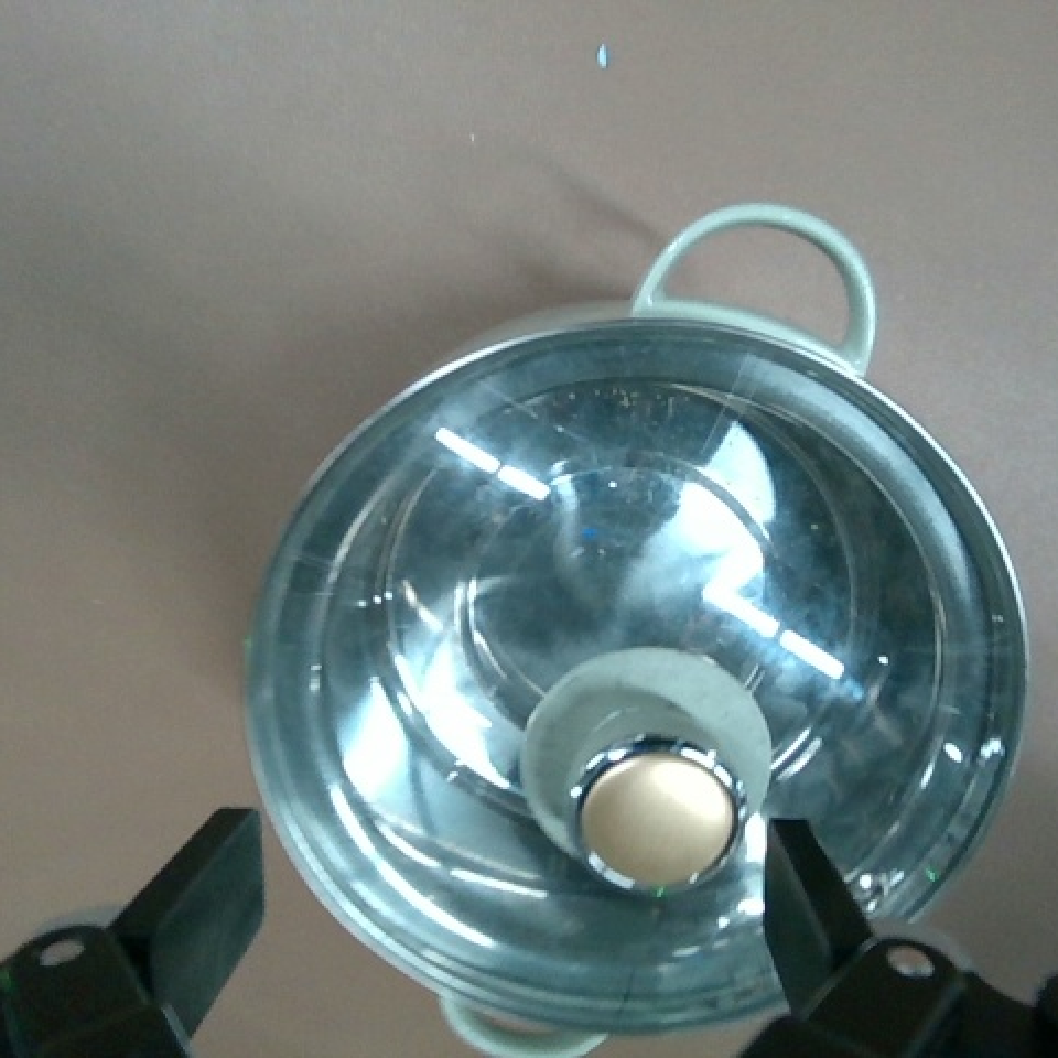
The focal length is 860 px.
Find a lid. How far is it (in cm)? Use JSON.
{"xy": [686, 486], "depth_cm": 34.0}
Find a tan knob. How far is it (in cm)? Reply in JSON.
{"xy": [657, 814], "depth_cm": 20.3}
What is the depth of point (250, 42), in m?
0.337
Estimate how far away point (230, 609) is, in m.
0.397
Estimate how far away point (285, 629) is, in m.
0.260
